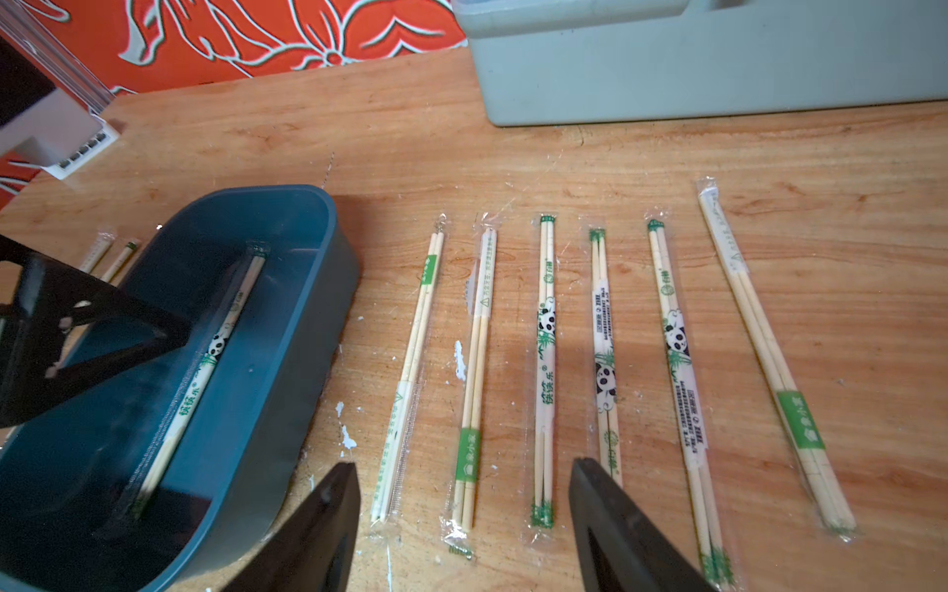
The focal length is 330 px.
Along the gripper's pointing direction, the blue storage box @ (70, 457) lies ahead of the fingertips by 8.1 cm.
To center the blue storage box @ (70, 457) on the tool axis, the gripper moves 25.5 cm to the left and 9.9 cm down.
